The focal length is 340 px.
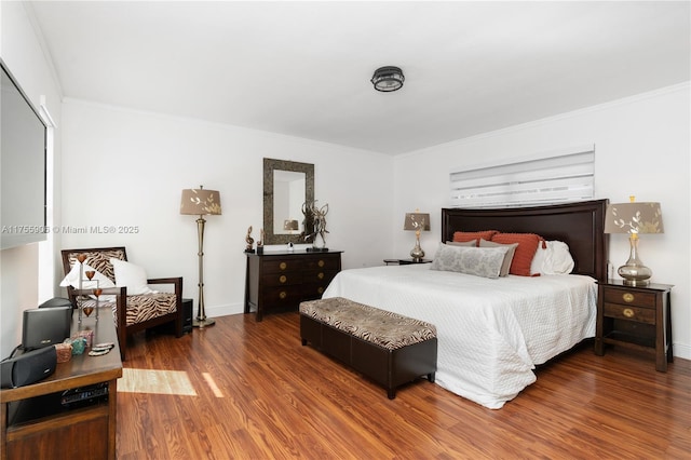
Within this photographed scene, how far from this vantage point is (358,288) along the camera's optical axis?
3414 mm

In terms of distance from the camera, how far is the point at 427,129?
4.45 metres

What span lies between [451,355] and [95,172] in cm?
389

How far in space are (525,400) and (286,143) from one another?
13.3ft

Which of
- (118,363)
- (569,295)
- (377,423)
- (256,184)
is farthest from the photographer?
(256,184)

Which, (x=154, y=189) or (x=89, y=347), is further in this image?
(x=154, y=189)

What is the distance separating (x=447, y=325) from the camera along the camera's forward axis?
2512mm

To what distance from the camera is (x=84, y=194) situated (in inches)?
140

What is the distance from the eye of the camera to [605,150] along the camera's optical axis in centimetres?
353

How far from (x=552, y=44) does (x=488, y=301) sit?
185cm

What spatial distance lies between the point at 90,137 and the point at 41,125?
1.83m

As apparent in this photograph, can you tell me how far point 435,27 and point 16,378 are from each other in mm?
2704

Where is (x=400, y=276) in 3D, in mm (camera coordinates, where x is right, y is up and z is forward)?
(528, -455, 3328)

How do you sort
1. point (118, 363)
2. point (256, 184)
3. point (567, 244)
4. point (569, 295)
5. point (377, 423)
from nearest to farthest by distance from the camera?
point (118, 363) < point (377, 423) < point (569, 295) < point (567, 244) < point (256, 184)

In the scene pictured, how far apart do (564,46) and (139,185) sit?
4183 mm

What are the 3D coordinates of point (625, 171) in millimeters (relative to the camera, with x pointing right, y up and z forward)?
(2770, 582, 3398)

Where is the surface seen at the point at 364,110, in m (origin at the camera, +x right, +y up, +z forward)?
(0.21, 1.31, 3.78)

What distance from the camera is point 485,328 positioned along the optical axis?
2277 millimetres

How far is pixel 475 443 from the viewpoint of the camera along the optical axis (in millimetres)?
1833

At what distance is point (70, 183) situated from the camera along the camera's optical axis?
3.49 metres

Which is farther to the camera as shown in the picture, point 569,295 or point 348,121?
point 348,121

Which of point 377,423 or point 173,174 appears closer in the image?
point 377,423

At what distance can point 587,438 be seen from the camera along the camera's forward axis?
1.87 meters
